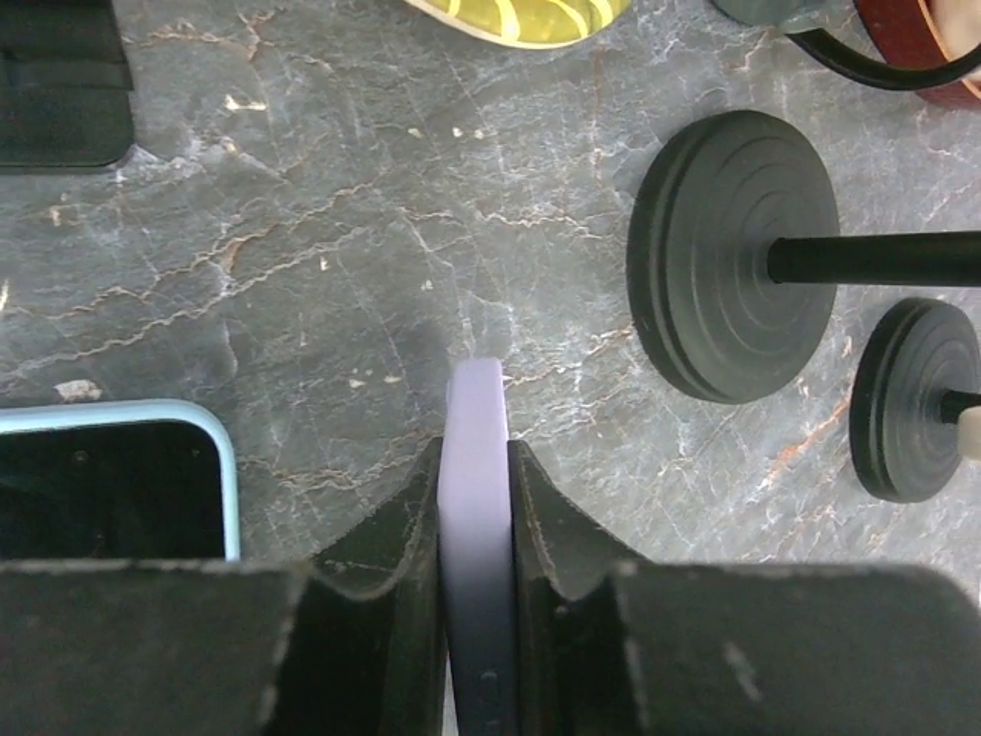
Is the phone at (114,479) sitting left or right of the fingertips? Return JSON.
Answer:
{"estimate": "left"}
